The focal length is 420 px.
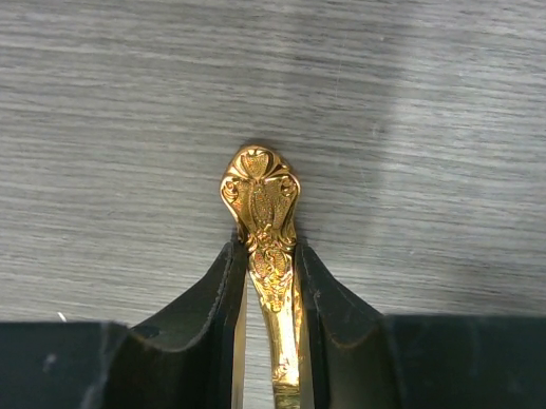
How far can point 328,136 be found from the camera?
0.423 ft

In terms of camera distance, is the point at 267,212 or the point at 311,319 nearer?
the point at 311,319

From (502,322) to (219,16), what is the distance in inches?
4.21

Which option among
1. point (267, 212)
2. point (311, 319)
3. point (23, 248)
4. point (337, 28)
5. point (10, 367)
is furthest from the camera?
point (23, 248)

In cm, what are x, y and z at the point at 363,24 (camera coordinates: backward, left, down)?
(-11.2, -2.5, -4.9)

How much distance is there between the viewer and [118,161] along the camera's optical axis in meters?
0.139

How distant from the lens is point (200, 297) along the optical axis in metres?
0.094

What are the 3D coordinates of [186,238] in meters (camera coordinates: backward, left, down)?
(-0.152, 0.032, 0.012)

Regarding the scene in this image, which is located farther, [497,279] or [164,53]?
[497,279]

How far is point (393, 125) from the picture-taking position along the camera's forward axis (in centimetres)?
12.6

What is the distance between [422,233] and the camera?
0.144 metres

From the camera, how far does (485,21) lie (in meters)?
0.110

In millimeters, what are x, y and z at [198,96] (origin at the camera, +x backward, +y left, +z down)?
(-126, 23, -33)

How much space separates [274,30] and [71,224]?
0.100 metres

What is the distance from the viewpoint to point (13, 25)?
0.119m

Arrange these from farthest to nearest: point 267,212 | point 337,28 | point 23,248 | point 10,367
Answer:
point 23,248 → point 267,212 → point 337,28 → point 10,367

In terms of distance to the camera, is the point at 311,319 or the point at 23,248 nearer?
the point at 311,319

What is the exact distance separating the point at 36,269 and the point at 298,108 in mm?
122

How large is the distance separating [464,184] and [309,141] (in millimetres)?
53

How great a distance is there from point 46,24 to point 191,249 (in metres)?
0.085

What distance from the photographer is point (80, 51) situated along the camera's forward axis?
12.2 centimetres

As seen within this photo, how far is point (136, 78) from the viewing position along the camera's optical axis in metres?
0.124

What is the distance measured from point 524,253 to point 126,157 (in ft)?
0.465
